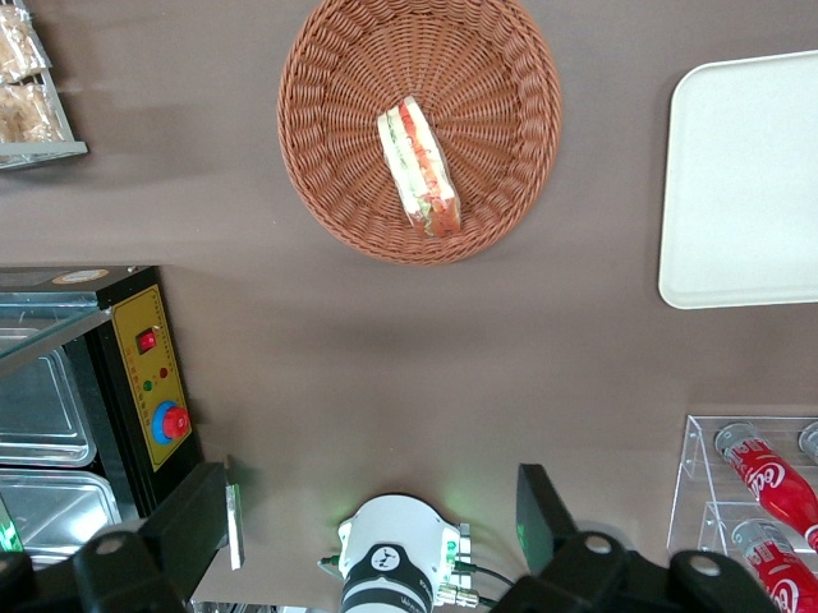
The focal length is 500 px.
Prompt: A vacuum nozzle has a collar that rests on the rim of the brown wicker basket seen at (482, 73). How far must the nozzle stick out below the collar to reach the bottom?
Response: 4 centimeters

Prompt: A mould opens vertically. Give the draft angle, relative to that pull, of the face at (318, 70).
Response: 34 deg

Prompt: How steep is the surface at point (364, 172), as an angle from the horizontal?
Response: 2 deg

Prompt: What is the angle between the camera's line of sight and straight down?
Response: 21 deg

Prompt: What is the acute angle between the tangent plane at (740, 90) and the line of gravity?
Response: 90 deg

